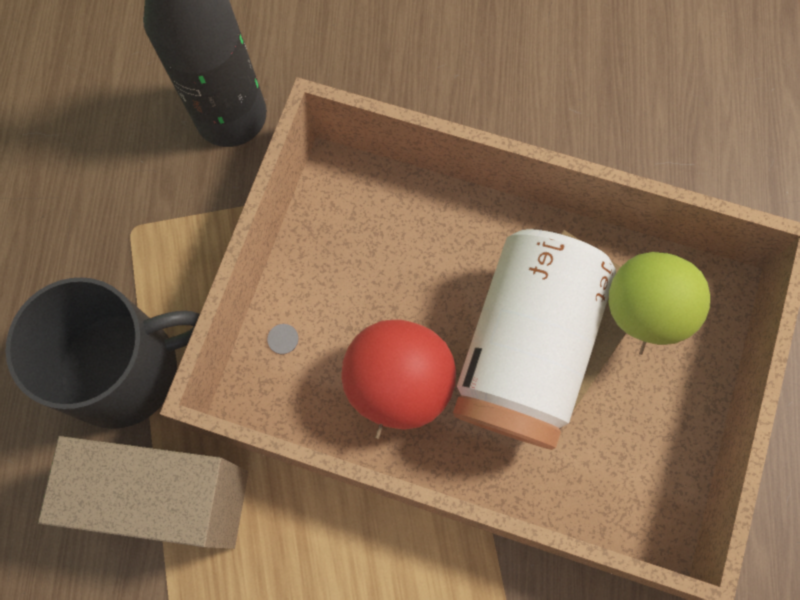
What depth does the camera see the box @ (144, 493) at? 0.560 metres.
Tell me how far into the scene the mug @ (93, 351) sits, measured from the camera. 0.678 metres.
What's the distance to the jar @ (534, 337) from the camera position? 0.578 metres.
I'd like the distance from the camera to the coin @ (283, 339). 0.676 metres.
